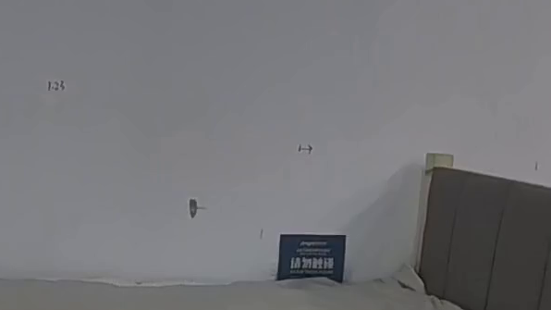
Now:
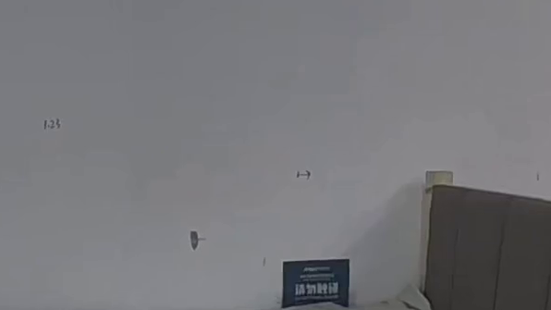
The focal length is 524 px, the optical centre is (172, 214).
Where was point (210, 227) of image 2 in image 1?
[209, 197]
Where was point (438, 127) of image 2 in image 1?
[440, 111]
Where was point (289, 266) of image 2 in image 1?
[286, 240]
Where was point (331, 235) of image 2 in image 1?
[329, 211]
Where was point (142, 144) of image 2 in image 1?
[146, 111]
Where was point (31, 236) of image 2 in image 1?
[30, 198]
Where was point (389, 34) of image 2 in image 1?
[397, 16]
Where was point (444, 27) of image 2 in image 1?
[451, 12]
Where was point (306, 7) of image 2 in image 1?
out of view
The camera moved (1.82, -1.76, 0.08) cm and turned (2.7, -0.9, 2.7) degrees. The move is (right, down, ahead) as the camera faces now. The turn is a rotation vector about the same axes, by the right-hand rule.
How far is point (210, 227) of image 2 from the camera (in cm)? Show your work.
Same point in image 1: (209, 197)
Lens distortion: small
Without the rotation = (209, 197) rotated by (-2.7, 0.9, -2.7) degrees = (217, 220)
Parallax in x = 217 - 210 = 7 px, too small to triangulate
Depth by eye ≈ 126.1 cm
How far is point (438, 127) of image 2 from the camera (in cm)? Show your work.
Same point in image 1: (440, 111)
Lens distortion: too large to triangulate
Depth by eye ≈ 125.9 cm
